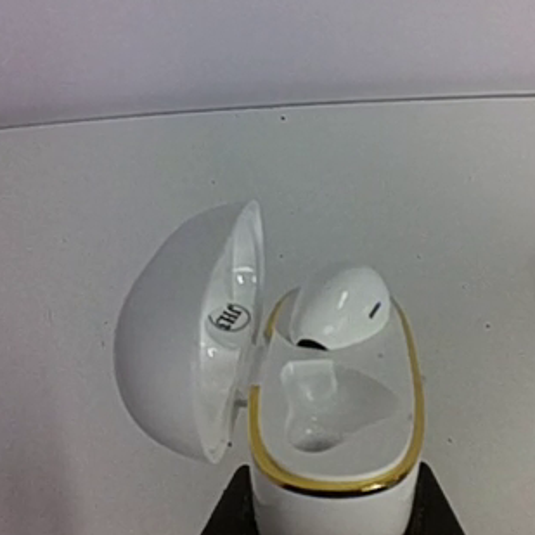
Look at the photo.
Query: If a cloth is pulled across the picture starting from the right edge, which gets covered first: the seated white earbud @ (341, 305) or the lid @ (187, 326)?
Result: the seated white earbud
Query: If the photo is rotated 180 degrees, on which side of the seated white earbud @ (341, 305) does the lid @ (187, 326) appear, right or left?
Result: right
